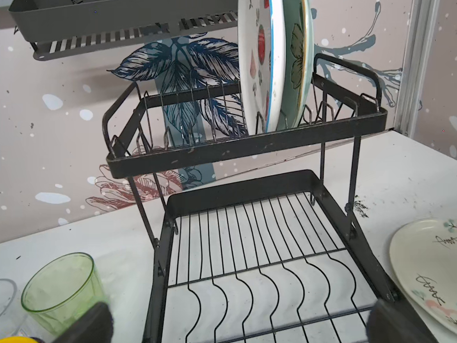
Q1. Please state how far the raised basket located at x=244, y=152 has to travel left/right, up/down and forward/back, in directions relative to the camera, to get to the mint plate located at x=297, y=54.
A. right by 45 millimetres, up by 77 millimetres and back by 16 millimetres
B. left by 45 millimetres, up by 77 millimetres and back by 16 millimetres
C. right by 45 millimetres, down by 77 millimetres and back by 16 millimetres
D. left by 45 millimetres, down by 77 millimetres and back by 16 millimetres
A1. A

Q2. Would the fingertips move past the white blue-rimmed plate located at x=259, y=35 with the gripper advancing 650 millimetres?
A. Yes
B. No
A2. A

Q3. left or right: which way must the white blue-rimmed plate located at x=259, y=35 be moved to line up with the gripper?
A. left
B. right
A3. A

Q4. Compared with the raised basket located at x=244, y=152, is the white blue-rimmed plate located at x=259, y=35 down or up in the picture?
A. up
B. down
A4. A

